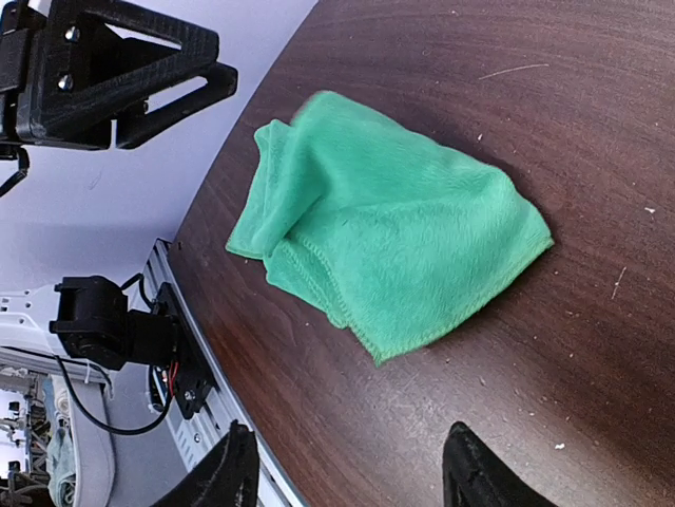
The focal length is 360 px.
sideways alignment to the green towel located at <397, 232>: right: 3 cm
Tool tip up/down in camera frame to the green towel located at <397, 232>: up
depth reading for the green towel located at <397, 232>: 19 cm
